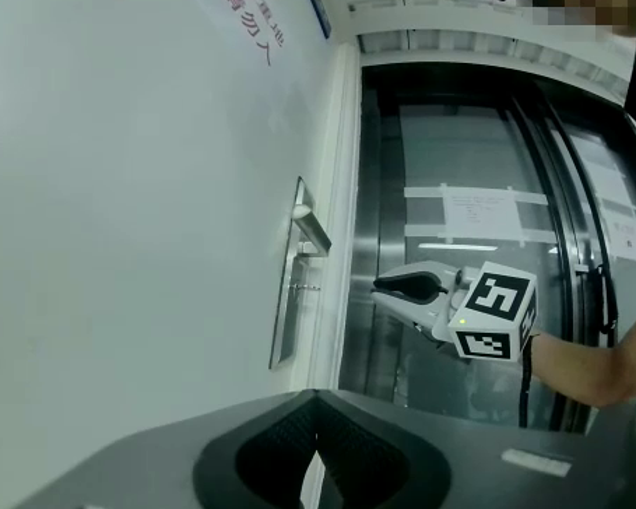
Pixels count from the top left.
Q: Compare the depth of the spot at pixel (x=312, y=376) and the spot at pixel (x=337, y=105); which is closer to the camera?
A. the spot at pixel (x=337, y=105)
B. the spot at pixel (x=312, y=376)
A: B
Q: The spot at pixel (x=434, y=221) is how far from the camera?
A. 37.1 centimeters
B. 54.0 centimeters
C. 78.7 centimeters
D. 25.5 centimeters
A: C
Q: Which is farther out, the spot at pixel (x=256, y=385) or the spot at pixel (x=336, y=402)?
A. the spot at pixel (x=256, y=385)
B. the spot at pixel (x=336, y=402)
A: A
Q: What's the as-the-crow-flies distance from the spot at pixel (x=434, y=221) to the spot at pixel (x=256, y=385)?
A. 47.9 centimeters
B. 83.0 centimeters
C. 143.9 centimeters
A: B
